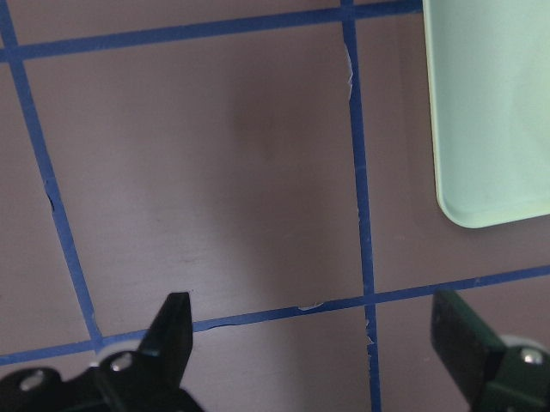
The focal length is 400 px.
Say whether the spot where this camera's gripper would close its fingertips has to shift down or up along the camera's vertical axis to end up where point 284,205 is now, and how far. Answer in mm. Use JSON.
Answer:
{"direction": "up", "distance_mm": 38}

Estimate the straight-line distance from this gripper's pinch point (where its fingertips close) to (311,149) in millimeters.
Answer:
181

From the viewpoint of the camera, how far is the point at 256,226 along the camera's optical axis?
33.2cm

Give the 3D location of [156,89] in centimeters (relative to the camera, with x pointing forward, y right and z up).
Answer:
(29.8, -9.3, 8.5)

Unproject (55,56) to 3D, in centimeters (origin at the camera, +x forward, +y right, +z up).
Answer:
(28.5, -16.1, 10.6)

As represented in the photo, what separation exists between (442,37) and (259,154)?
0.543 feet

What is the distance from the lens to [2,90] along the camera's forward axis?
28.8cm

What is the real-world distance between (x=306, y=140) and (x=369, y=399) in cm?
25.8

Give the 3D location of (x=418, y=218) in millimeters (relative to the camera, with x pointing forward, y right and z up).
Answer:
(344, 116, -12)

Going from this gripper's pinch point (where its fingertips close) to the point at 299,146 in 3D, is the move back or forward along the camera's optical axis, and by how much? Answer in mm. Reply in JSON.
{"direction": "forward", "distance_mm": 159}

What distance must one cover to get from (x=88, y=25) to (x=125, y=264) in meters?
0.183

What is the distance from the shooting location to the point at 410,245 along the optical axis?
35.0 centimetres

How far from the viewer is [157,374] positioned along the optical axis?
0.351 ft

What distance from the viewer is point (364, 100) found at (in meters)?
0.314

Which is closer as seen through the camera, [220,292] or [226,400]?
[220,292]

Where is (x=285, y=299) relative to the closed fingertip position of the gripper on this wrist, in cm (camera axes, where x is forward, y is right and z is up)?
(19.3, -0.8, -4.4)

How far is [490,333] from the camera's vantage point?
0.112 m

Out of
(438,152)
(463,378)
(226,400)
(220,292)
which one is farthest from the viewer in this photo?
(226,400)

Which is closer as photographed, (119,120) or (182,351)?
(182,351)

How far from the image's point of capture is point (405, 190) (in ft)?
1.102

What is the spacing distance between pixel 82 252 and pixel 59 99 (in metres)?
0.120

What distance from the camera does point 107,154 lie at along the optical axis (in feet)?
1.004

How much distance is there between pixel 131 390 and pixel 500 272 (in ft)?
1.189

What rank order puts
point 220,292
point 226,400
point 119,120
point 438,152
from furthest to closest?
point 226,400
point 220,292
point 438,152
point 119,120

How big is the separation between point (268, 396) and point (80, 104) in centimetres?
29.9

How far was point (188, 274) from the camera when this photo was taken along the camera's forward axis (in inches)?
13.30

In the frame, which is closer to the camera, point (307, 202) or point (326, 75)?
point (326, 75)
